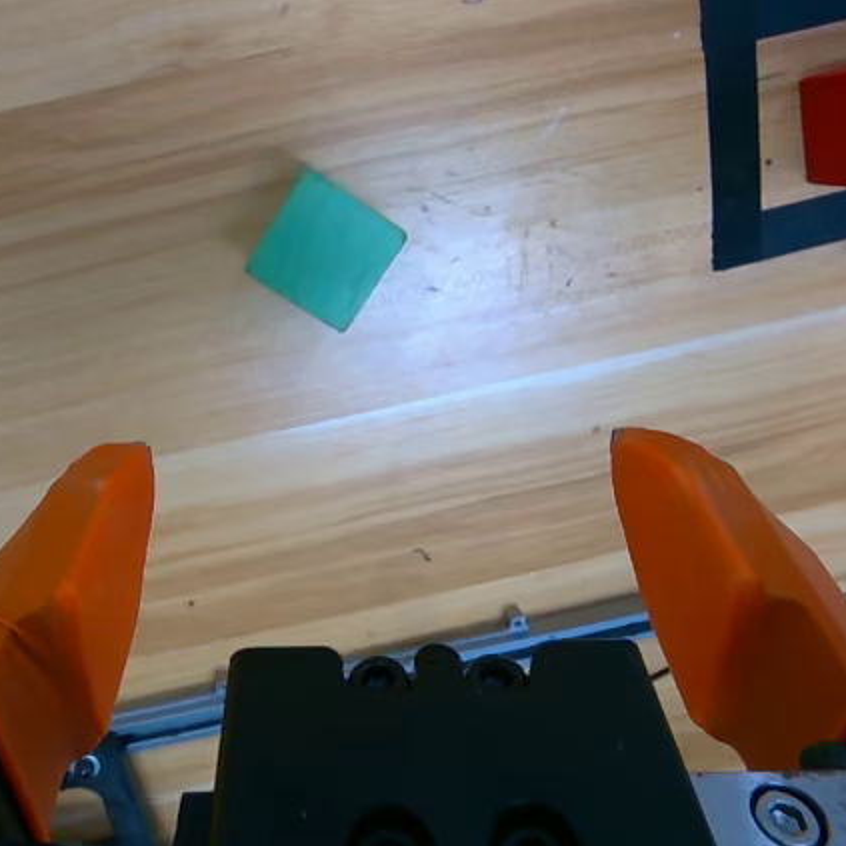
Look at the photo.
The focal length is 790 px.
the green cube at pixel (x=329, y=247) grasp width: 4.0cm
